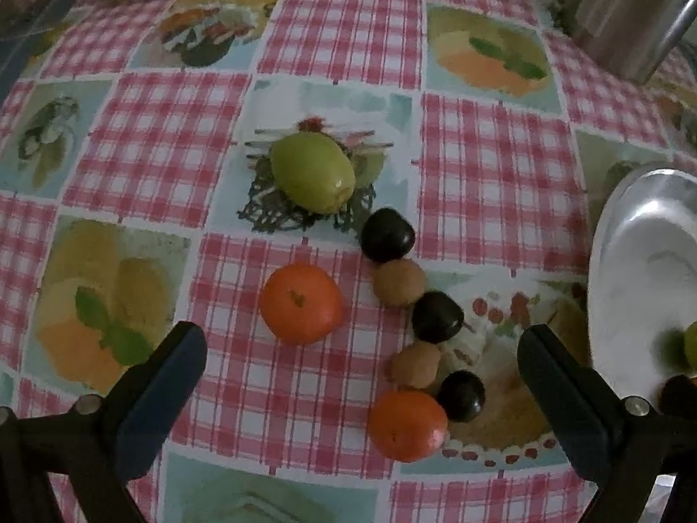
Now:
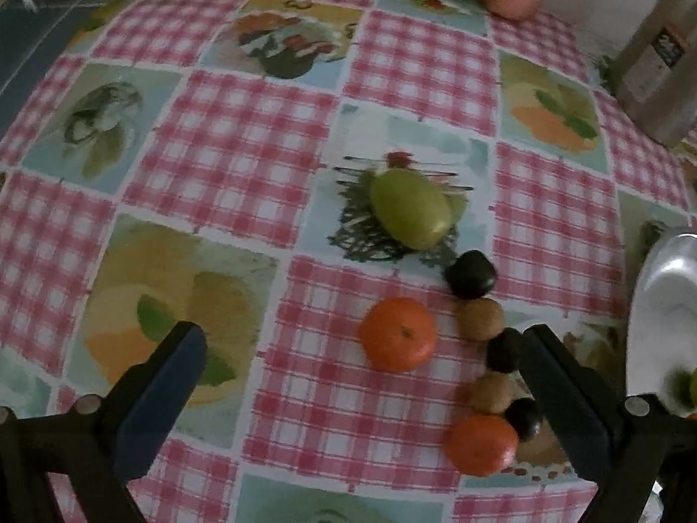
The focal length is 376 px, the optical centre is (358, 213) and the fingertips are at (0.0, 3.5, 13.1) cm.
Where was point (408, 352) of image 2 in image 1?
[303, 320]
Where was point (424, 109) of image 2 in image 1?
[341, 71]
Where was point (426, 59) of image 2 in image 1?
[346, 23]
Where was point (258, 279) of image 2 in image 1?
[173, 260]
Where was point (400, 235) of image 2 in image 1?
[301, 200]
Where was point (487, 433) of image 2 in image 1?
[408, 409]
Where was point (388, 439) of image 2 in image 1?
[306, 418]
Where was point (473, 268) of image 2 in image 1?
[386, 227]
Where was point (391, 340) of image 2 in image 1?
[283, 308]
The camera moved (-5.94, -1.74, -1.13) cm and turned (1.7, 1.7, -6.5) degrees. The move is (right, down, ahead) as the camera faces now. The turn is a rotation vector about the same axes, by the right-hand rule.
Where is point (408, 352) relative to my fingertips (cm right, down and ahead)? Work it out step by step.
Same point in image 1: (303, 320)
Lens distortion: small
Without the rotation = (303, 320) rotated by (-1.7, -1.7, 6.5) degrees = (278, 325)
Shift in x = 278 − 408 = -130 px
Pixels from centre = 278 − 358 = -80 px
Depth = (focal length × move right − pixels from centre × move ahead) / shift = (376 × (-5.94) − (-80) × (-1.13)) / (-130) = (-2233.44 − 90.4) / (-130) = -2323.84 / (-130) = 17.9 cm
Right of the camera ≈ 2.5 cm
Down from the camera ≈ 6.9 cm
Offset = (right, down, depth) − fingertips = (2.5, 6.9, 17.9) − (0.0, 3.5, 13.1) = (2.5, 3.4, 4.8) cm
Between the fingers? no
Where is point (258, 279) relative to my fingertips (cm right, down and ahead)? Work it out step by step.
Same point in image 1: (173, 260)
Lens distortion: too large to triangulate
Depth by eye ≈ 20.5 cm
Right of the camera ≈ -5.7 cm
Down from the camera ≈ 3.7 cm
Offset = (right, down, depth) − fingertips = (-5.7, 3.7, 20.5) − (0.0, 3.5, 13.1) = (-5.7, 0.2, 7.4) cm
Between the fingers? no
